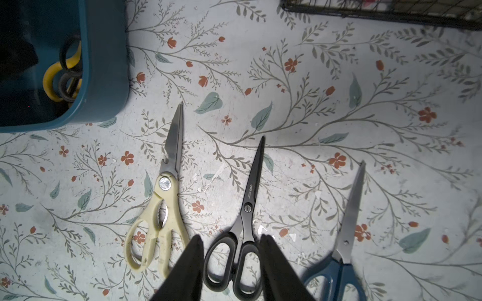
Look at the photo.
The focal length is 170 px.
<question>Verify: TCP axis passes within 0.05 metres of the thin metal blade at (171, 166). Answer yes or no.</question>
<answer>no</answer>
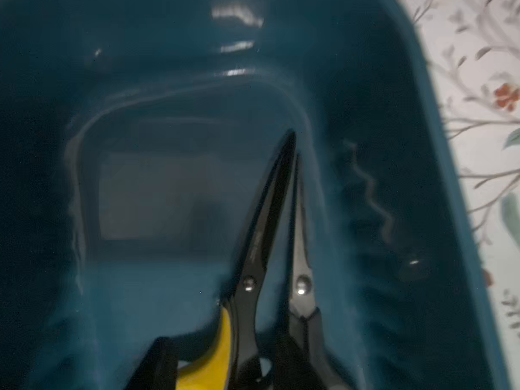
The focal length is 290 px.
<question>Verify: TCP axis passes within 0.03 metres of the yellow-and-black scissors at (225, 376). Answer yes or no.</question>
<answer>no</answer>
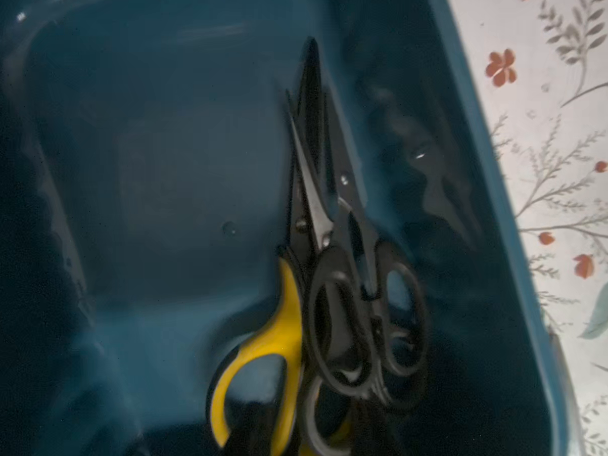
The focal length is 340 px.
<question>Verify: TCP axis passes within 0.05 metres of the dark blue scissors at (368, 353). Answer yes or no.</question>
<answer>yes</answer>
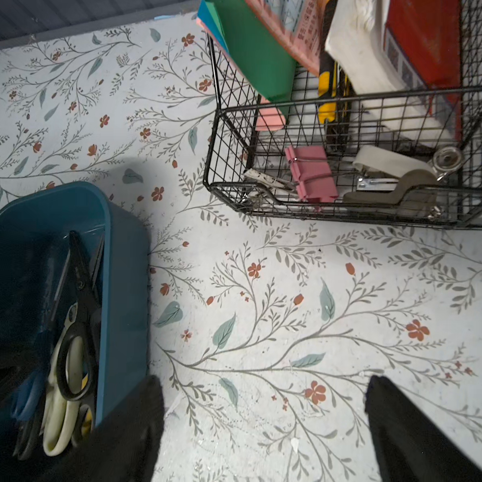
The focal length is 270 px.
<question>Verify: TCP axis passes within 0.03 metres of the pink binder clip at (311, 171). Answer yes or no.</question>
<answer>no</answer>
